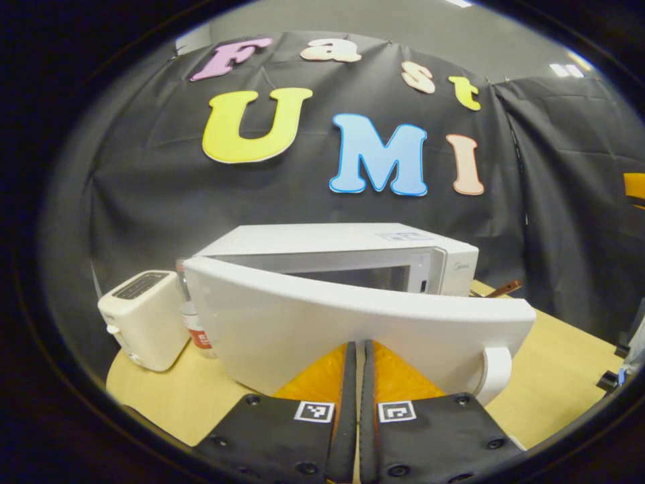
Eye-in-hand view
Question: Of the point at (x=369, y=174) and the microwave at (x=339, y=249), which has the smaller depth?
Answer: The closer one is the microwave at (x=339, y=249).

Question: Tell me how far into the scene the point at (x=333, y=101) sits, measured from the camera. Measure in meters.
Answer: 0.589 m or so.

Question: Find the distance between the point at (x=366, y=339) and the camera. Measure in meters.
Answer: Somewhere near 0.133 m.

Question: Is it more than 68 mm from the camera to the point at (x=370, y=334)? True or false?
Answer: True

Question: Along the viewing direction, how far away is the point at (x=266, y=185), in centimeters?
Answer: Roughly 58.6 cm from the viewpoint.

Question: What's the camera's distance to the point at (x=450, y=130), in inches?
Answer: Its depth is about 27.0 in.

